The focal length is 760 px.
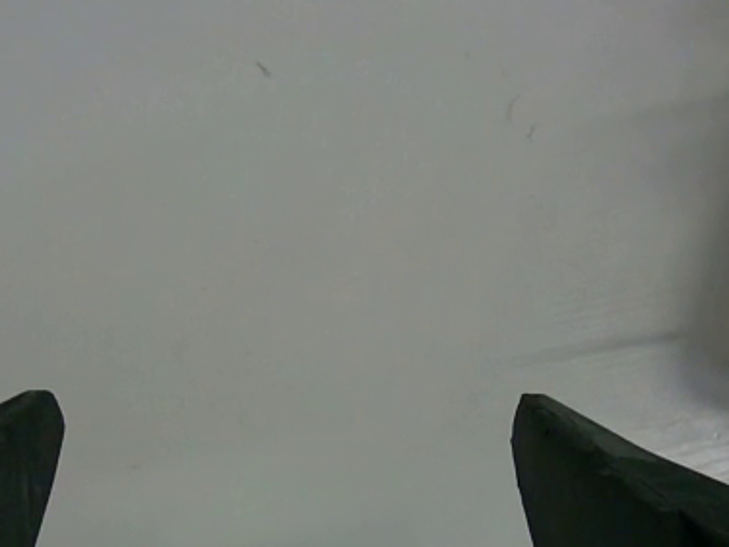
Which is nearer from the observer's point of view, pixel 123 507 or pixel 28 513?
pixel 28 513

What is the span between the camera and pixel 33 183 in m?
0.416

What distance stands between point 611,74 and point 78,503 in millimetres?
334

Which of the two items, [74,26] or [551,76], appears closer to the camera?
[551,76]

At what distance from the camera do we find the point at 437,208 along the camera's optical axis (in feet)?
1.235

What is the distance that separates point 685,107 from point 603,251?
0.083 meters

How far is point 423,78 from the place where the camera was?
1.320ft

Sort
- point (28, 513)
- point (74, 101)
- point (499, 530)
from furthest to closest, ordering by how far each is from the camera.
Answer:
point (74, 101), point (499, 530), point (28, 513)

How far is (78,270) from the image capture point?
39.3cm

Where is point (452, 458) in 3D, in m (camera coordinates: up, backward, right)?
(-0.082, -0.335, 0.039)

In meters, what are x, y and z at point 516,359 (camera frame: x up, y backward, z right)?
(-0.039, -0.346, 0.068)

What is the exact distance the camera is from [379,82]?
405 mm

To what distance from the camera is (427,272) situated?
0.366 metres

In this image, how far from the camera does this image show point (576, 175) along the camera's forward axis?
14.66 inches

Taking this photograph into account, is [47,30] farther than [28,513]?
Yes

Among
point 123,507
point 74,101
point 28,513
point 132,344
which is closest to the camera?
point 28,513

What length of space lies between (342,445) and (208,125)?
0.188 meters

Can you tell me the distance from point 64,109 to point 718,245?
13.74 inches

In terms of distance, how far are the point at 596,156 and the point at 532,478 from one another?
0.266m

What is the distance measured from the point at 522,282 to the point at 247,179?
15.0 centimetres

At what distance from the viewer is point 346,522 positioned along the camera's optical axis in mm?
331

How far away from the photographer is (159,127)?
41.6 cm

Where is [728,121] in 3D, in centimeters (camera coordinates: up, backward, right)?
(7.1, -37.1, 17.0)
